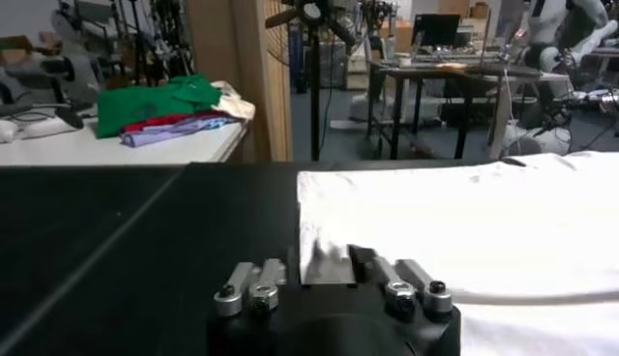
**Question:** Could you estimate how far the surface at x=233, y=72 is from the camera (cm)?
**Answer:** Maybe 137.0 centimeters.

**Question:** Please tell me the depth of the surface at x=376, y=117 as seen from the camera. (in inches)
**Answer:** The surface at x=376, y=117 sits about 144.0 inches away.

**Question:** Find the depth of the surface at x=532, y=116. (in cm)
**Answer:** Close to 245.6 centimeters.

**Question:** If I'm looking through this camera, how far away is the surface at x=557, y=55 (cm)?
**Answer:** Approximately 212.9 centimeters.

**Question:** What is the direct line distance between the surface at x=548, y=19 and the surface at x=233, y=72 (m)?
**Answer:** 2.286 meters or so.

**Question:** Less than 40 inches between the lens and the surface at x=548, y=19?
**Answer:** No.

